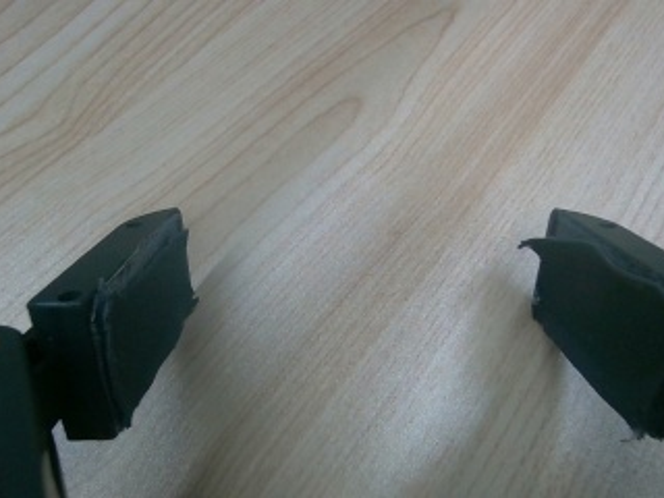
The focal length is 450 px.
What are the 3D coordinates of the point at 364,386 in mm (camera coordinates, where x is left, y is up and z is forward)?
(-7, -29, 94)

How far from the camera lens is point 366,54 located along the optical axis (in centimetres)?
13.1

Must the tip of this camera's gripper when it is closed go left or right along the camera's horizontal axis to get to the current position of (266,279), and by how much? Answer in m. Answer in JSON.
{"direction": "left", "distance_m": 0.025}

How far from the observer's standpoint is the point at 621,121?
12.4cm

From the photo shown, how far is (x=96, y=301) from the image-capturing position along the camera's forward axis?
6.1cm

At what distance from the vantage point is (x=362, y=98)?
12.5 centimetres

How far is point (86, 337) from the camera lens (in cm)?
6.0

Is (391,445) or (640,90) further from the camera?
(640,90)

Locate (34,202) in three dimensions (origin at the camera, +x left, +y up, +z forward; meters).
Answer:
(0.074, 0.012, 0.110)

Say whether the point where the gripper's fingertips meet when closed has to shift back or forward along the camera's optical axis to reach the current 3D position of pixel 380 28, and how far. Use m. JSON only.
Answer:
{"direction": "forward", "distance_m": 0.023}

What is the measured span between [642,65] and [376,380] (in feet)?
0.402

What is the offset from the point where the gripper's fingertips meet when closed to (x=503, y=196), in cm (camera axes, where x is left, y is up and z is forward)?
(-3.3, 2.0, 0.0)

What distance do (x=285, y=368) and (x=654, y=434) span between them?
65 millimetres

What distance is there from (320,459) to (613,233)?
68 millimetres

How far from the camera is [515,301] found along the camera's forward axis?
10.2 centimetres

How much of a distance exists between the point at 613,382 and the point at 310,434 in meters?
0.055

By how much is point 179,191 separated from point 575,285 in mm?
90

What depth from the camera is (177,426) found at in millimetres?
90

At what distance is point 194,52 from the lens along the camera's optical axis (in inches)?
5.14

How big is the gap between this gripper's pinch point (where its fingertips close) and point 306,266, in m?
0.018

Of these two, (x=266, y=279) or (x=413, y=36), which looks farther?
(x=413, y=36)

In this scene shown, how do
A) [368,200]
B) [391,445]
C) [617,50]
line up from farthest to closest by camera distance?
[617,50] → [368,200] → [391,445]

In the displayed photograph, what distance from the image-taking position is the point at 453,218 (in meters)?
0.110

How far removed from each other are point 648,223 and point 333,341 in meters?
0.084

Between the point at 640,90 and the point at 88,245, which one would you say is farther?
the point at 640,90

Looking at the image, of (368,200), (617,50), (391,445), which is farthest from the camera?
(617,50)

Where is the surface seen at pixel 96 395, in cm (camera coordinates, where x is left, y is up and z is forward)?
(3.3, -2.1, 6.3)
